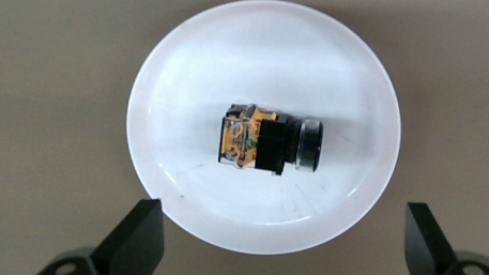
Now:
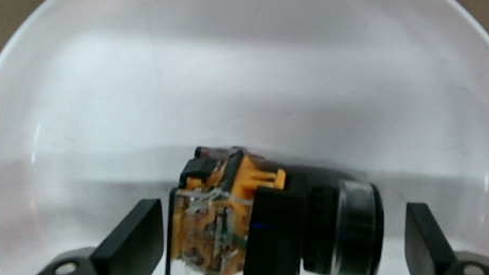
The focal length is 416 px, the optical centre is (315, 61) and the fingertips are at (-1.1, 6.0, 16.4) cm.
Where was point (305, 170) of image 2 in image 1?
[287, 114]
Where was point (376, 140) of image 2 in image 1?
[323, 100]
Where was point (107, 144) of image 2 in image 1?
[187, 102]
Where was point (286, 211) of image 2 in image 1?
[276, 128]
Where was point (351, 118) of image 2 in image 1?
[310, 89]
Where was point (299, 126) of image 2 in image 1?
[284, 92]
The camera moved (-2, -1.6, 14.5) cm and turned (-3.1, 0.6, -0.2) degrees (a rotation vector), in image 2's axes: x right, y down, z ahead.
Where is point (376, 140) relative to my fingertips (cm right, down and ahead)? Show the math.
In image 1: (323, 100)
Lens distortion: small
Without the rotation = (323, 100) rotated by (3.1, -0.6, 0.2) degrees = (319, 77)
Disparity in y = 77 - 140 = -63 px
Pixels from centre = 77 - 61 = 16 px
Depth = (focal length × move down - pixels from centre × move ahead) / disparity = (416 × (-1.6) - 16 × 14.5) / (-63) = (-665.6 - 232) / (-63) = -897.6 / (-63) = 14.2 cm
Right of the camera = (x - centre x) × depth / focal length = (376 - 315) × 14.2 / 416 = 2.1 cm
Down from the camera = (y - centre y) × depth / focal length = (140 - 61) × 14.2 / 416 = 2.7 cm
From the fingertips = (right, down, depth) - fingertips = (2.1, 2.7, 14.2) - (-1.1, 6.0, 16.4) = (3.2, -3.3, -2.2) cm
Would the fingertips close on that exact spot? no
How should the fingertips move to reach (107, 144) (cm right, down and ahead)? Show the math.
In image 1: (187, 102)
Lens distortion: small
Without the rotation = (187, 102) rotated by (3.1, -0.6, 0.2) degrees = (183, 79)
Disparity in x = 183 - 107 = 76 px
Pixels from centre = 183 - 315 = -132 px
Depth = (focal length × move right - pixels from centre × move ahead) / disparity = (416 × (-2) - (-132) × 14.5) / 76 = (-832 - (-1914)) / 76 = 1082 / 76 = 14.2 cm
Right of the camera = (x - centre x) × depth / focal length = (107 - 315) × 14.2 / 416 = -7.1 cm
Down from the camera = (y - centre y) × depth / focal length = (144 - 61) × 14.2 / 416 = 2.8 cm
From the fingertips = (right, down, depth) - fingertips = (-7.1, 2.8, 14.2) - (-1.1, 6.0, 16.4) = (-6.0, -3.2, -2.2) cm
Would the fingertips close on that exact spot? no
